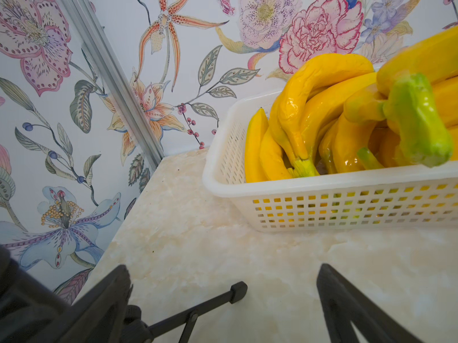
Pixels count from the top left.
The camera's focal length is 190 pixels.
Input: Based on the wrist camera, what up or down move of the end effector aligns it with the yellow banana at (x=447, y=48) (m)?
Output: 0.097m up
Input: L/R offset to the white basket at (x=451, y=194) from the tips (m)?
Output: 0.182m right
Input: Could you tell me how far to the left or right the yellow banana at (x=447, y=48) is from the fingers (m)?
Output: 0.161m right
Input: how far in front of the tool tip is the yellow banana at (x=447, y=48), along the approach
Report lengths in m.
Output: around 0.097m
